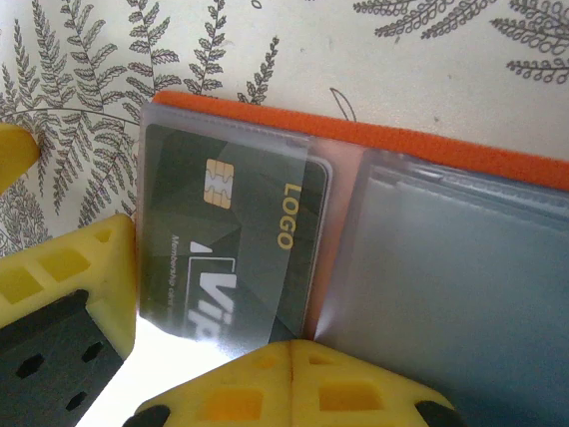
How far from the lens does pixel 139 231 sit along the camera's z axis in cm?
11.7

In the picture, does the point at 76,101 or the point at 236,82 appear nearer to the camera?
the point at 236,82

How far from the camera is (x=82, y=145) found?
0.139 meters

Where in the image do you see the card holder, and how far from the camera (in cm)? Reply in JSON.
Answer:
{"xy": [444, 153], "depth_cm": 7.3}

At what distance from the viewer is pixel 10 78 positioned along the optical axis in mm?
160

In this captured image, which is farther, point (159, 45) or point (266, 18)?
point (159, 45)

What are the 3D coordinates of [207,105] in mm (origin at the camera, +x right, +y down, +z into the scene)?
(-20, -28, 102)

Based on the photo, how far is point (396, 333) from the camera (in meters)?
0.081

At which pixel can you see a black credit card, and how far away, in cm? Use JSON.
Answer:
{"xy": [235, 231], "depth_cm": 9.7}

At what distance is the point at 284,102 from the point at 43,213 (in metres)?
0.125

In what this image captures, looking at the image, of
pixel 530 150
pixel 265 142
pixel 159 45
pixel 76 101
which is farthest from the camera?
pixel 76 101

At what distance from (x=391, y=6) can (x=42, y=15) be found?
131 millimetres

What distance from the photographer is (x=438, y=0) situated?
2.79 inches

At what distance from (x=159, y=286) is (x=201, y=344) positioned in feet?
0.069

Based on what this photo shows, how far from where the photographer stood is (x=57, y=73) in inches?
5.54

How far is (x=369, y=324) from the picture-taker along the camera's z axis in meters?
0.084

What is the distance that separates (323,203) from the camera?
0.085 meters

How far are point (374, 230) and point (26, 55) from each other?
6.03 inches

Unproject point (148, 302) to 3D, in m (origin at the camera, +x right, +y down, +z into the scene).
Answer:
(-0.043, 0.028, 0.122)
